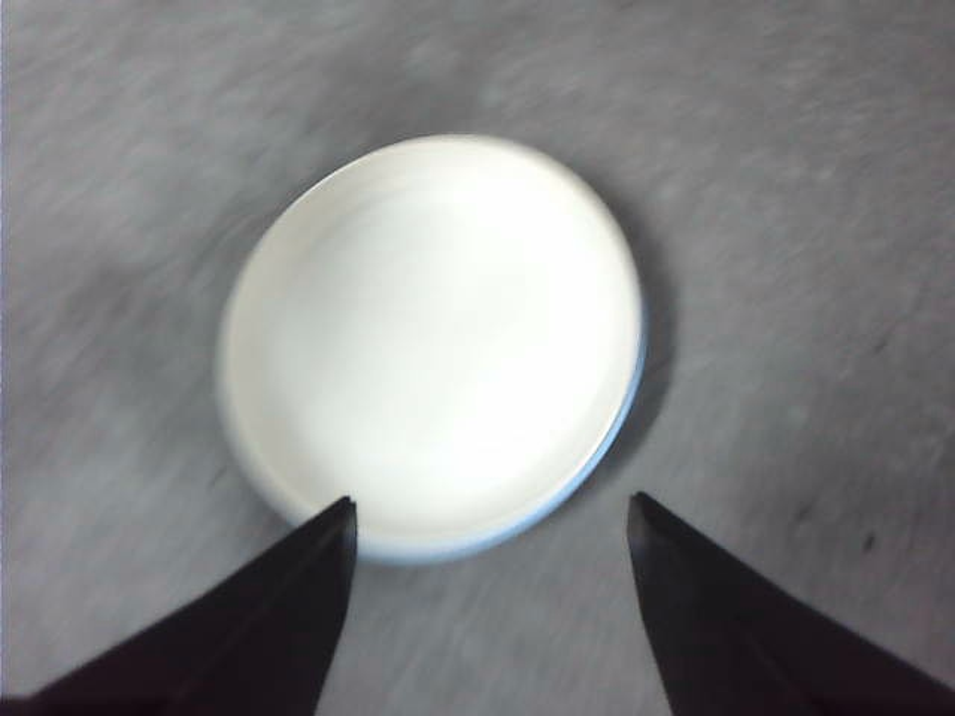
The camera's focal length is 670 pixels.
Q: For my lab report, what is the width of the white plate near (434, 343) (m)? A rough figure will do. Just the number.
A: 0.22
Q: Of the white plate near (434, 343) and the blue plate near (625, 399), which one is farther from the camera?
A: white plate
Q: what is distance of the desk near (805, 179) to the camera
Use m. A rough figure will do. Just the number.
A: 0.32
